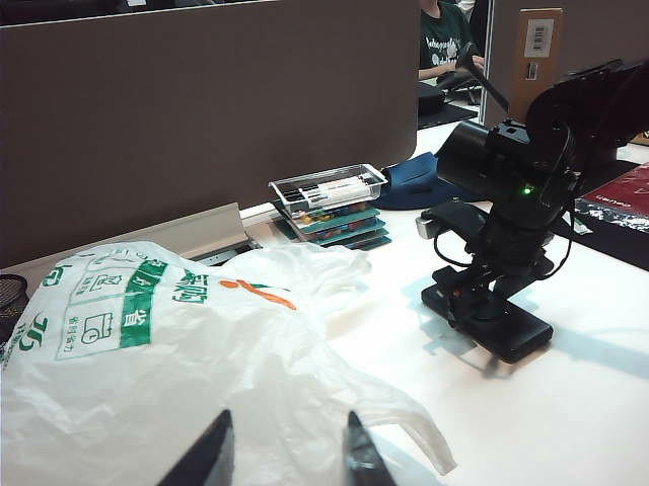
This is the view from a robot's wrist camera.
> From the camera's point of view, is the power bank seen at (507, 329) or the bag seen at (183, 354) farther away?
The farther one is the power bank.
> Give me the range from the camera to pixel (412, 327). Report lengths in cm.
It's 54.0 cm away.
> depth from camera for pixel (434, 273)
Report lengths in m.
Estimated at 0.485 m.
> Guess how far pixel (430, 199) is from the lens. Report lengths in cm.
Close to 81.0 cm.
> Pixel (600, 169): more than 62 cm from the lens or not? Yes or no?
yes
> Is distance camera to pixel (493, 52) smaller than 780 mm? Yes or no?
no
